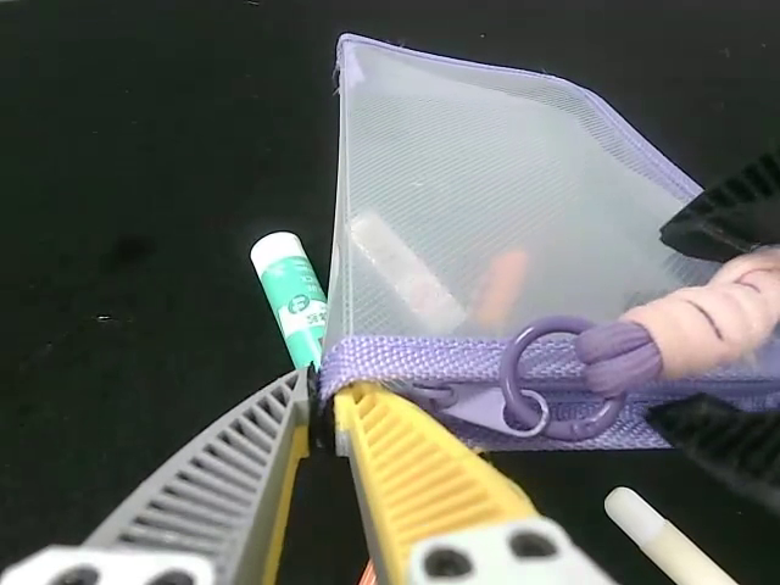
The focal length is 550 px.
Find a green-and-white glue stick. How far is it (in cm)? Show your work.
Location: (290, 299)
Edges: (272, 309), (322, 289)
Span in pixels = √((322 - 272)² + (309 - 289)²) = 54 px
True span ≈ 1.9 cm
Depth = focal length × true span / span in pixels = 550 × 1.9 / 54 = 19.4 cm
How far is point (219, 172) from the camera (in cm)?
25.3
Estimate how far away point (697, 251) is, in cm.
18.3
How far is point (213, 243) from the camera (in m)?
0.231
